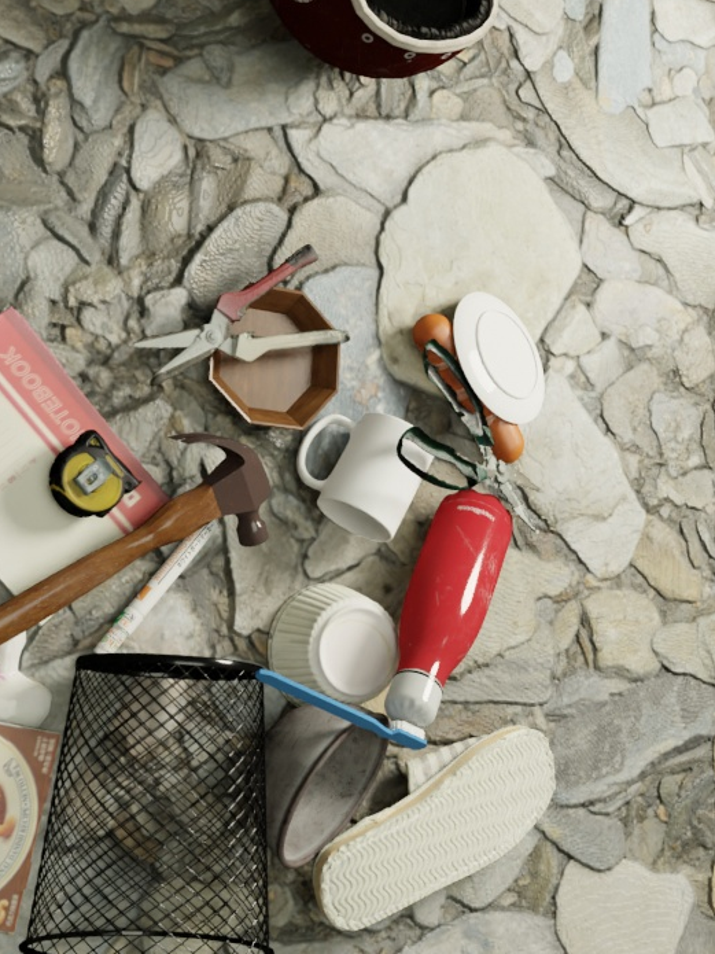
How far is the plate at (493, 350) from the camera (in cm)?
120.1
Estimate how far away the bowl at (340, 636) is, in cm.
108.8
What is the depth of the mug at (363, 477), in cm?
111.5
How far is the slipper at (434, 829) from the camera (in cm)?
112.1
